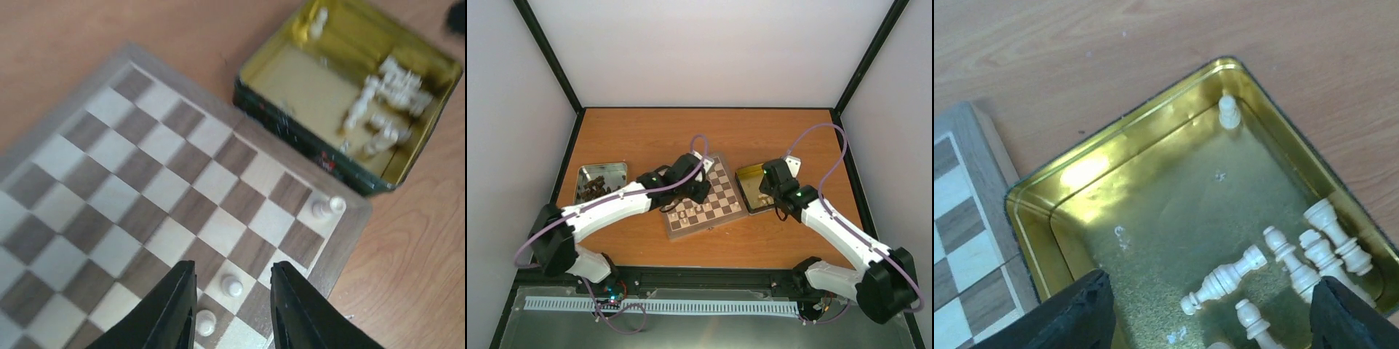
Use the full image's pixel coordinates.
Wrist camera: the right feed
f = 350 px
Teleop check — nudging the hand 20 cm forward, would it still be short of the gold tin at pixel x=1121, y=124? no
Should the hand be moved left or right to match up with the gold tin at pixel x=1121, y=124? left
